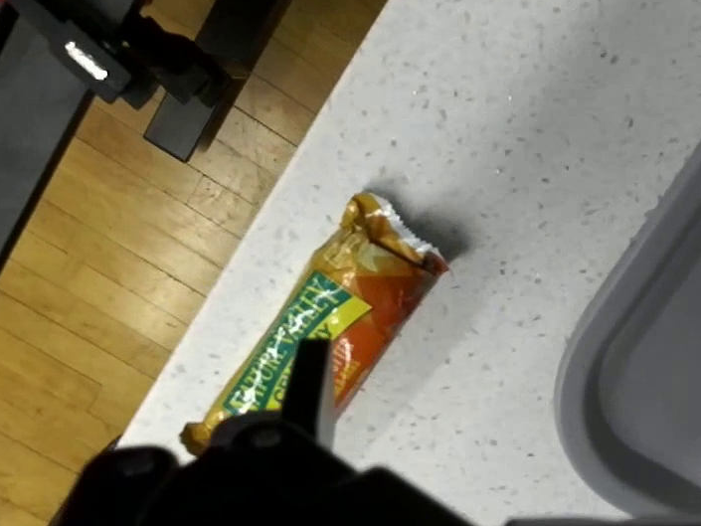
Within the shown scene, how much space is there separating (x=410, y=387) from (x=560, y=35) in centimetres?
14.7

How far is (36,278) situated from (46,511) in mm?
444

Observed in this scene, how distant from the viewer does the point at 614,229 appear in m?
0.274

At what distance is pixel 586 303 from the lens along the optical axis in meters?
0.282

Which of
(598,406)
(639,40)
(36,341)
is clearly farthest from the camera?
(36,341)

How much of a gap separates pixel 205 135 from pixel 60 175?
0.814 feet

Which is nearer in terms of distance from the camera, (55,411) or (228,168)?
(228,168)

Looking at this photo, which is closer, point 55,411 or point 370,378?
point 370,378

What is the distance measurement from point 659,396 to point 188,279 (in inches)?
39.07

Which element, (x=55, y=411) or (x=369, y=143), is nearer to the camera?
(x=369, y=143)

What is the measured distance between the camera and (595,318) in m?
0.266

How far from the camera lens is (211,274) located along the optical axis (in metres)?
1.195

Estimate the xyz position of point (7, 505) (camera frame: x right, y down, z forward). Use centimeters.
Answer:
(-62.0, 44.1, 134.5)

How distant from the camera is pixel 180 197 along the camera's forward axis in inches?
45.92

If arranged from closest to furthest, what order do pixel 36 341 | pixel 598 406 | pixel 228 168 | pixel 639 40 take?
1. pixel 639 40
2. pixel 598 406
3. pixel 228 168
4. pixel 36 341

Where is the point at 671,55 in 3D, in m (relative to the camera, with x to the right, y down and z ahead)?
(0.116, -0.075, 0.257)

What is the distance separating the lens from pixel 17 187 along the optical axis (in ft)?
1.208

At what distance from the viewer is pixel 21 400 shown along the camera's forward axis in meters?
1.284

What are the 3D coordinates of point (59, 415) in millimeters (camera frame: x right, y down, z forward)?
(-504, 265, 1286)

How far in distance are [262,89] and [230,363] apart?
877 millimetres

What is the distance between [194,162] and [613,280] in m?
0.964

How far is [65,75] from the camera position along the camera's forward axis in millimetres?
354

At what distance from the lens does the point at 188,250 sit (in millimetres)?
1187
